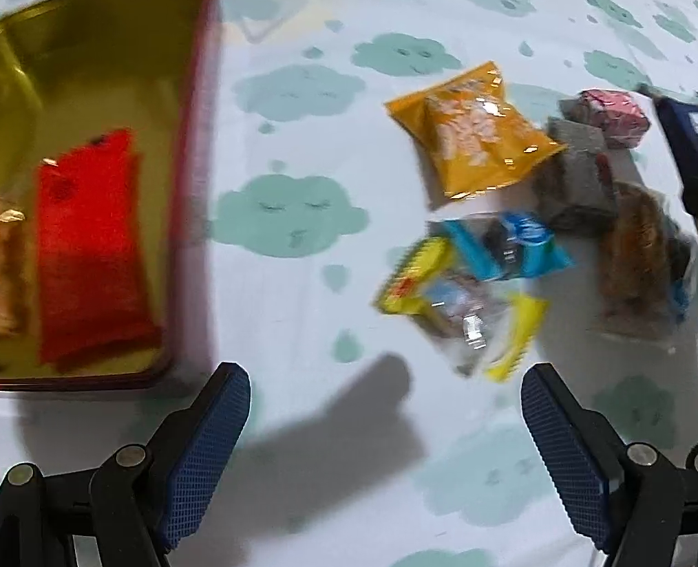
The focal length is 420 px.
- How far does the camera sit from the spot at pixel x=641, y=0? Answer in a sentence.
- The depth of the spot at pixel x=641, y=0 is 0.316 metres.
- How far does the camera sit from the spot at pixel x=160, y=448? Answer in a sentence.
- The depth of the spot at pixel x=160, y=448 is 0.077 metres.
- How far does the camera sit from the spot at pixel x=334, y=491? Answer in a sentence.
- The depth of the spot at pixel x=334, y=491 is 0.153 metres.
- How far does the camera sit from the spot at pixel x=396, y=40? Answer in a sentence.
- The depth of the spot at pixel x=396, y=40 is 0.236 metres.
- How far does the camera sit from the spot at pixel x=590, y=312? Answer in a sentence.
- The depth of the spot at pixel x=590, y=312 is 0.184 metres.
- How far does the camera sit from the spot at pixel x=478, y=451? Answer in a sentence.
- The depth of the spot at pixel x=478, y=451 is 0.161 metres.
